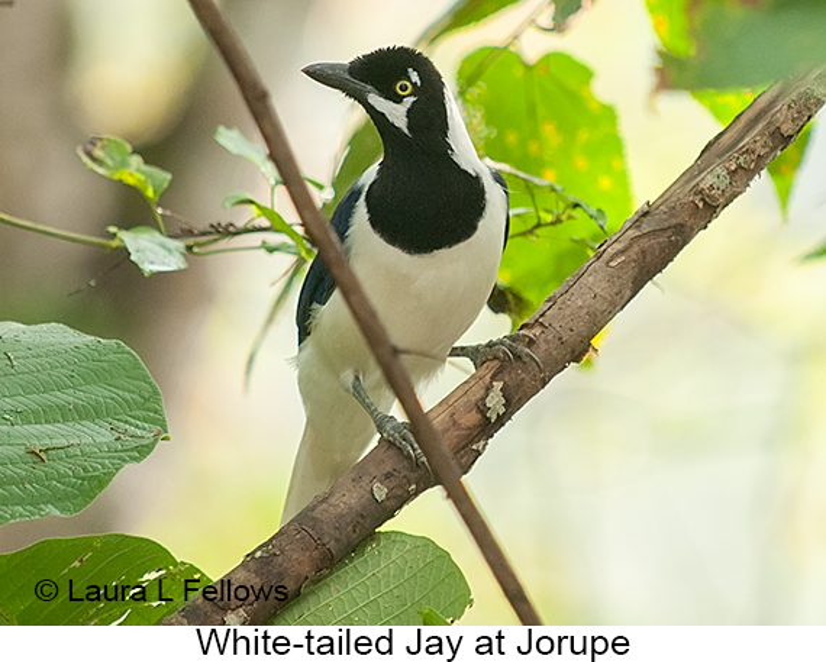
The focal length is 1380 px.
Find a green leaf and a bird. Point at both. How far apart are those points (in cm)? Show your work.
Green leaf: pixel (547, 164), depth ≈ 51.8 cm
Bird: pixel (394, 260), depth ≈ 57.0 cm
Offset in the image plane ≈ 6.7 cm
Depth offset = 57.0 - 51.8 = 5.2 cm
Total distance = √(offset in the image plane² + depth offset²) = √(6.7² + 5.2²) = 8.5 cm
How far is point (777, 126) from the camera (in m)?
0.475
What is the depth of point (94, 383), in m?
0.391
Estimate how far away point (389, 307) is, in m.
0.576
